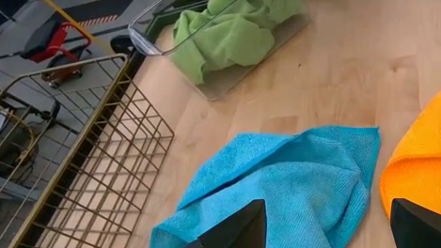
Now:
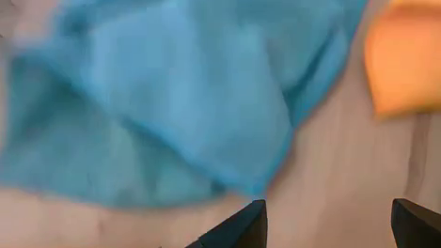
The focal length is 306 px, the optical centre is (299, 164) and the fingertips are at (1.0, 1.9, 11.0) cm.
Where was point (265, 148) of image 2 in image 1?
out of view
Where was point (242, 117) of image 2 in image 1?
out of view
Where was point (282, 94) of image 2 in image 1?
[323, 232]
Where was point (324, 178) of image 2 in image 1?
out of view
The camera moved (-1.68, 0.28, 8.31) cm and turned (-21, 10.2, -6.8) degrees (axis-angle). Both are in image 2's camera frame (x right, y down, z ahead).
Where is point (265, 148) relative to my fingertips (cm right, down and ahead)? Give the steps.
Same point in image 1: out of view, so can't triangulate
Depth by eye ≈ 18.1 cm
Right of the camera = (x - centre x) * depth / focal length = (265 - 299) * 18.1 / 306 = -2.0 cm
Down from the camera = (y - centre y) * depth / focal length = (148 - 164) * 18.1 / 306 = -0.9 cm
Offset = (right, down, depth) - fingertips = (-2.0, -0.9, 18.1) - (1.0, 1.9, 11.0) = (-3.0, -2.8, 7.1) cm
Between the fingers? no
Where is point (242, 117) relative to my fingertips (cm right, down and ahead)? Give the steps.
Same point in image 1: out of view, so can't triangulate
Depth by eye ≈ 17.9 cm
Right of the camera = (x - centre x) * depth / focal length = (242 - 299) * 17.9 / 306 = -3.3 cm
Down from the camera = (y - centre y) * depth / focal length = (117 - 164) * 17.9 / 306 = -2.7 cm
Offset = (right, down, depth) - fingertips = (-3.3, -2.7, 17.9) - (1.0, 1.9, 11.0) = (-4.3, -4.6, 6.9) cm
Between the fingers? no
